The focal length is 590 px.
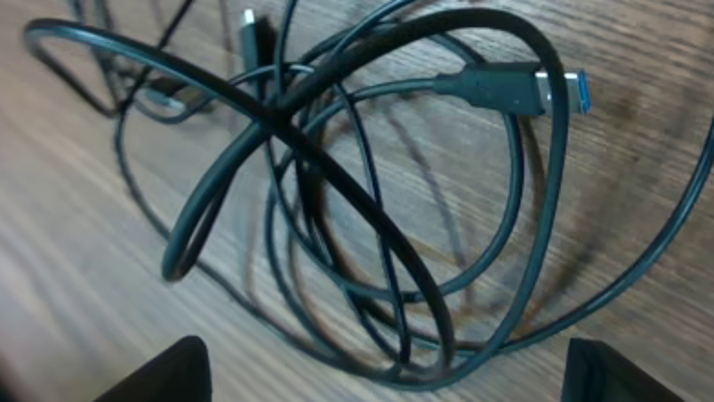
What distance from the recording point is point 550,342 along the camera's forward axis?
0.615ft

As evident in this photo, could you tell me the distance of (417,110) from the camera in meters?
0.202

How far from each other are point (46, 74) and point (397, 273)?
0.259m

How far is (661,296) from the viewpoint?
164 mm

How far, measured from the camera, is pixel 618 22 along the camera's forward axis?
0.515ft

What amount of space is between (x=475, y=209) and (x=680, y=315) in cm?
6.7

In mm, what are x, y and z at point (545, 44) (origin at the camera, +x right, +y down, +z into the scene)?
(55, -46, 167)

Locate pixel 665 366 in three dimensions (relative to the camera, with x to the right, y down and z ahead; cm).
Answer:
(8.8, 4.7, 16.7)

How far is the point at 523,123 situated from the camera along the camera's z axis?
0.180m

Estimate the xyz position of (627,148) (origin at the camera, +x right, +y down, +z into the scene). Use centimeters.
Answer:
(7.7, -1.5, 16.2)

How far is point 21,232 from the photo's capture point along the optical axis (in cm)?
40.7

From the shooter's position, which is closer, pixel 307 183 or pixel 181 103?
pixel 307 183

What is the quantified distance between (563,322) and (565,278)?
0.013 m

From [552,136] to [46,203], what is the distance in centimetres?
32.5

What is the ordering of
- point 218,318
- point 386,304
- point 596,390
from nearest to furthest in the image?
point 596,390 < point 386,304 < point 218,318

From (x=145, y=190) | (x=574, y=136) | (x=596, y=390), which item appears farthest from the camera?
(x=145, y=190)

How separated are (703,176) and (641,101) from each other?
0.026 meters

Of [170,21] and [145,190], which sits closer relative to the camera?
[170,21]

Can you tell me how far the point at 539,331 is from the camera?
18.5cm

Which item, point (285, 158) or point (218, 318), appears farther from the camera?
point (218, 318)

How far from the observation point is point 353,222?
228 millimetres

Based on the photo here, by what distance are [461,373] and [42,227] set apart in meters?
0.298

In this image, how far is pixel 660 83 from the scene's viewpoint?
15.3cm
